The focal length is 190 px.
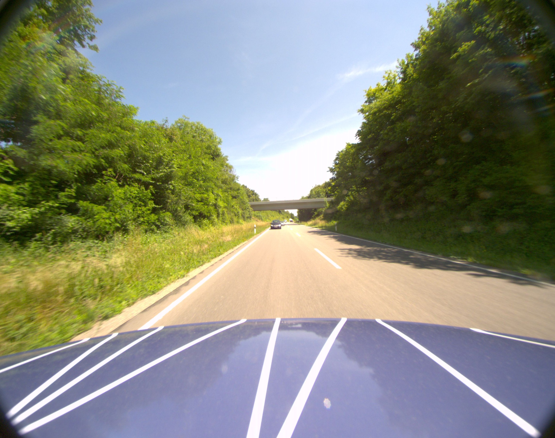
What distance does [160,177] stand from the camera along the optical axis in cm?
1119

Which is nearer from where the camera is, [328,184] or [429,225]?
[429,225]

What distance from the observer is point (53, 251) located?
5701 millimetres

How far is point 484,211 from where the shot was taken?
1042 cm

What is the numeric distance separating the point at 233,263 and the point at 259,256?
164 cm

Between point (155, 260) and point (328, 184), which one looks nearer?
point (155, 260)

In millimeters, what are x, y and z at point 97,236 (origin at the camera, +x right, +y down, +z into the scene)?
(-6781, 587, 7283)

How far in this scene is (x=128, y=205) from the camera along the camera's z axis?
33.0 ft

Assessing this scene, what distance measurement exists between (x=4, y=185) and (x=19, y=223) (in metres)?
2.55

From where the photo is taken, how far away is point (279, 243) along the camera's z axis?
13613 millimetres

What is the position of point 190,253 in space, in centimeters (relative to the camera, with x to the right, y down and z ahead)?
(-407, 150, 906)

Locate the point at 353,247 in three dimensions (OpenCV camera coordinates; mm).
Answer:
(4242, 1484, 10991)

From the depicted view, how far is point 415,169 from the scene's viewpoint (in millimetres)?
15508

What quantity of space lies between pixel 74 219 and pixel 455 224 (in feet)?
61.4

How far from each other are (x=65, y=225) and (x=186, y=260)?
12.7ft

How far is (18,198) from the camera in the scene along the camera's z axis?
598 centimetres

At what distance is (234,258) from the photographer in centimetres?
867

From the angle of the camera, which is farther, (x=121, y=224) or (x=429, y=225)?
(x=429, y=225)

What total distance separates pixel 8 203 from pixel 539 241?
18133mm

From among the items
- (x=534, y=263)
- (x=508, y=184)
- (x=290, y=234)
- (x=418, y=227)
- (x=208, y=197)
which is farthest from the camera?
(x=290, y=234)

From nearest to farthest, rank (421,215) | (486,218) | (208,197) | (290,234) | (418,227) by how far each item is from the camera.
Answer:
(486,218)
(418,227)
(421,215)
(208,197)
(290,234)

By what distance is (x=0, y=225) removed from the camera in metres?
5.17

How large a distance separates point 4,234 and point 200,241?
6.31m
